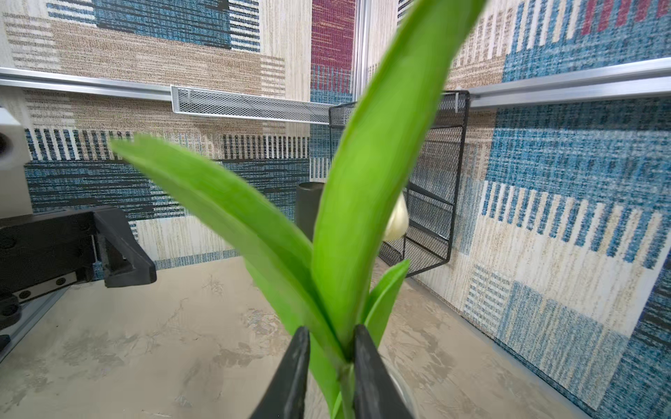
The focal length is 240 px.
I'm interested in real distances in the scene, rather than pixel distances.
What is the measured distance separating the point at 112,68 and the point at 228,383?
0.634m

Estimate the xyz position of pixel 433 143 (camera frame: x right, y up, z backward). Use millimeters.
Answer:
(225, 131, -521)

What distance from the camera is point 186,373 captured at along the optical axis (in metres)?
0.338

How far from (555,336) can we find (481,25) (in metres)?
0.481

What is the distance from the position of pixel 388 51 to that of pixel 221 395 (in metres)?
0.401

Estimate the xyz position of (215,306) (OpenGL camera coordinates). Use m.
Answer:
(-0.231, -0.185, -0.469)

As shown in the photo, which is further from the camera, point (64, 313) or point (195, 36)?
point (195, 36)

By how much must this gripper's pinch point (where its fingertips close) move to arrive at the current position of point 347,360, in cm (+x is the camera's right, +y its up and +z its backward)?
(0.8, -1.0, -0.4)

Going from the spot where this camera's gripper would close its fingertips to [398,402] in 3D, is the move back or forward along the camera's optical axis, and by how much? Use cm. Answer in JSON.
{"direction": "back", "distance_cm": 3.4}

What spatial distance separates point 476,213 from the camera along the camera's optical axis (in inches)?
17.77

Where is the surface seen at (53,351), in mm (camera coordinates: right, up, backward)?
(-429, -209, -363)

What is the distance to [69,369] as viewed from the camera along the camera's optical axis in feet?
1.106

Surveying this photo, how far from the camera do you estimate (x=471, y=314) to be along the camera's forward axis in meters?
0.469

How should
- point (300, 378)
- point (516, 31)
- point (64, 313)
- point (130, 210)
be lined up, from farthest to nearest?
point (130, 210), point (64, 313), point (516, 31), point (300, 378)

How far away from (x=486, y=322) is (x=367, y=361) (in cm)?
49.1

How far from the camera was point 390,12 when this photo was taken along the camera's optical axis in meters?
0.595

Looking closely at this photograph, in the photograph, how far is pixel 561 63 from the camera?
1.044ft

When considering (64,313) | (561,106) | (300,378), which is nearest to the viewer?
(300,378)

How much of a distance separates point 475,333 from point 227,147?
27.22 inches

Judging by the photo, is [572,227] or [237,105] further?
[237,105]

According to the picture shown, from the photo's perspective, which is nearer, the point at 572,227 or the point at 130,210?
the point at 572,227

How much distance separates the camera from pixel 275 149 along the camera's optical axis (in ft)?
2.284

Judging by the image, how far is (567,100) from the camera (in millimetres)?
281

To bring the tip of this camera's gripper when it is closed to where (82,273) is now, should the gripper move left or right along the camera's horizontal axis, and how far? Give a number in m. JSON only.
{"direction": "left", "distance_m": 0.222}

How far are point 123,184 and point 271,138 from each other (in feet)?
1.225

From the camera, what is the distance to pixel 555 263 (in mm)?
348

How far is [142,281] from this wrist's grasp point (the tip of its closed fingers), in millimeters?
172
